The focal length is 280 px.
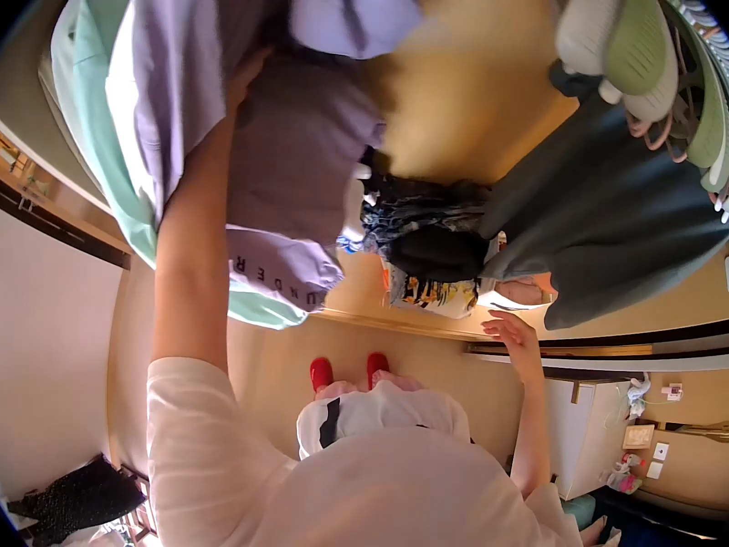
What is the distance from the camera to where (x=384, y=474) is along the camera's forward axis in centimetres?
22.9

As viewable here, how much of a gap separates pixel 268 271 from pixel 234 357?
1037 millimetres

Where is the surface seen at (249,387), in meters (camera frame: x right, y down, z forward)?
(-0.537, 0.525, 1.155)

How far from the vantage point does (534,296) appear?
2.615 feet

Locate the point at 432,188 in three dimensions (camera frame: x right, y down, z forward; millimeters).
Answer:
(242, -304, 949)

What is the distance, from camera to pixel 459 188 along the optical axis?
0.921 meters

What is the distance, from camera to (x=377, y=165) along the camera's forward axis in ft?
2.971

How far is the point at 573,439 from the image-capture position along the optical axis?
0.817 m

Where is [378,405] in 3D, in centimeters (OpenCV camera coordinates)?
(2.4, 23.5, 46.5)

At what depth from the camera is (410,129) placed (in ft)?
2.481

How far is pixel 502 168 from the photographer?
2.550 feet

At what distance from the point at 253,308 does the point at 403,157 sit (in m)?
0.671

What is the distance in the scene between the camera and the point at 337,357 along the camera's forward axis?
1.421m

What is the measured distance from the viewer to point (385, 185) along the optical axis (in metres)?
0.912
